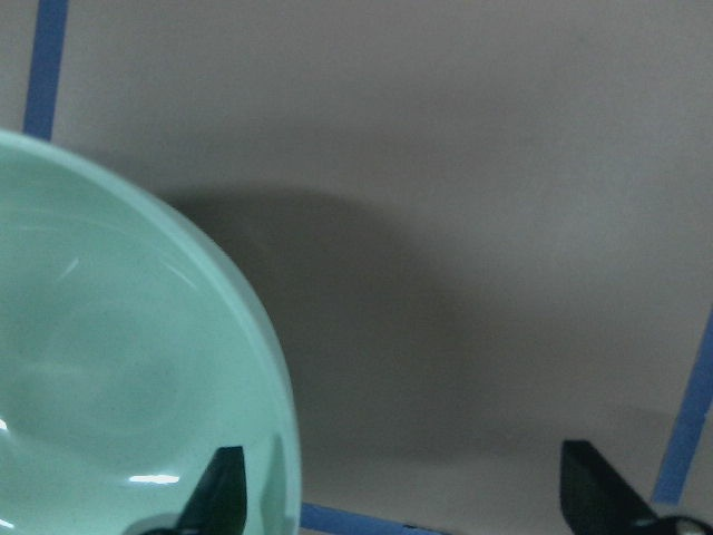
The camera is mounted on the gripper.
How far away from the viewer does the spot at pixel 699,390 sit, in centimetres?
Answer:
17.4
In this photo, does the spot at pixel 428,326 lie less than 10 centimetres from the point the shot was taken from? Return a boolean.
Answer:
False
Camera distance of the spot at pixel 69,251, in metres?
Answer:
0.167
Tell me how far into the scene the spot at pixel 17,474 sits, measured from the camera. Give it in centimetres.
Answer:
17.5
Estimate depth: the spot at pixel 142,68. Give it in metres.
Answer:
0.167
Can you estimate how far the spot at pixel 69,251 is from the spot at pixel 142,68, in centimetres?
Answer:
6.4
